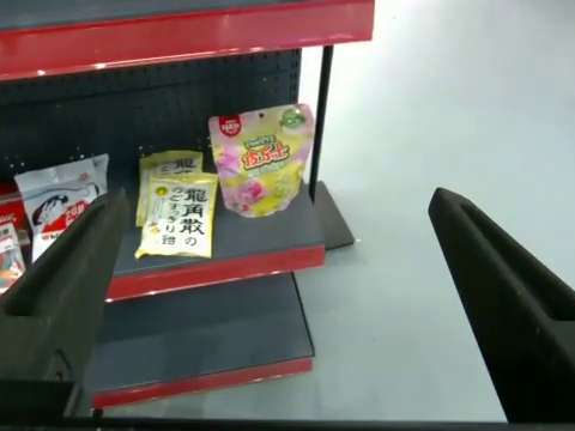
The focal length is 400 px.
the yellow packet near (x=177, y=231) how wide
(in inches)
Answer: ~4.6 in
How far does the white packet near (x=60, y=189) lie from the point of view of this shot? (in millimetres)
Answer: ~730 mm
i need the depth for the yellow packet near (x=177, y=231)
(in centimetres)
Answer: ~69.8 cm
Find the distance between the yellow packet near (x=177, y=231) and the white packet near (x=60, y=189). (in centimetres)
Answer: ~23.9 cm
